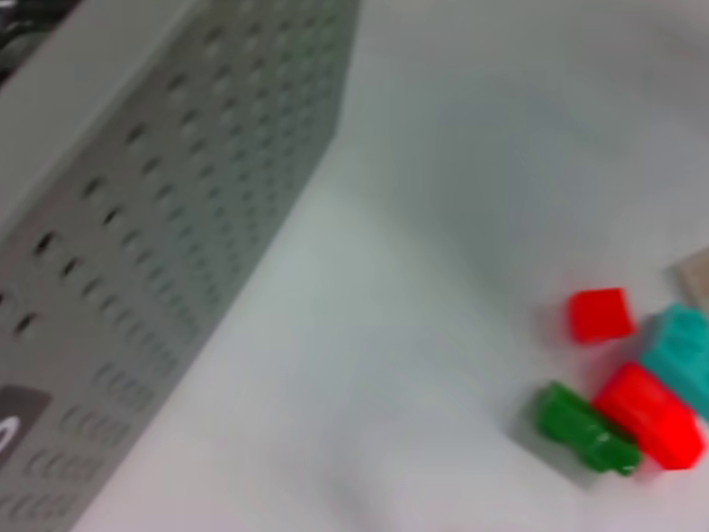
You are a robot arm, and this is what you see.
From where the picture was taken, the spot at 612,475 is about 22.0 cm away.
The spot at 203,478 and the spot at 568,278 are 13.8 cm apart.
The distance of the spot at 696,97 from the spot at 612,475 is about 14.8 cm.
